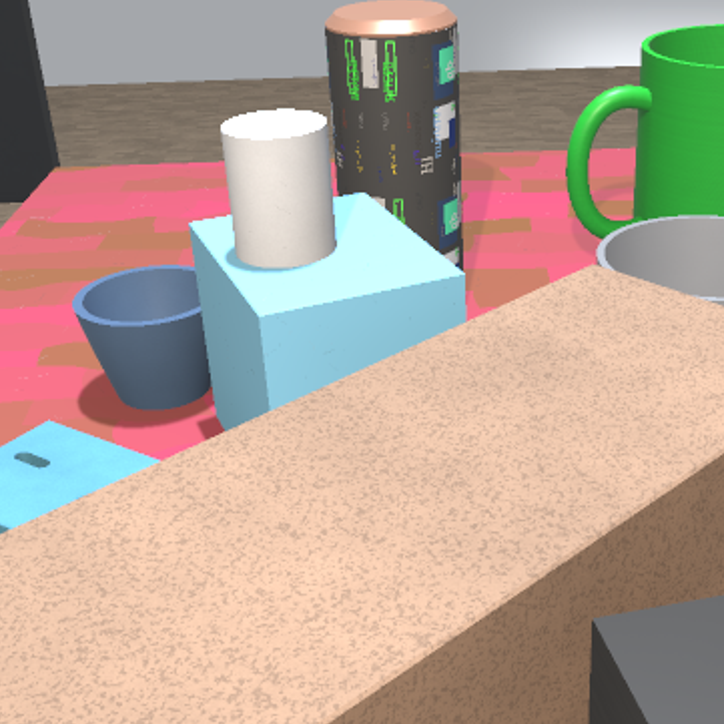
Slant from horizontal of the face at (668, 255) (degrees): 90
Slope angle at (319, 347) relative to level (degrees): 90
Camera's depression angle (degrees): 27
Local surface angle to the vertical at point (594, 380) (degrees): 90
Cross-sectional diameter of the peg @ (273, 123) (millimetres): 34
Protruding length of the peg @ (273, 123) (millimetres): 42
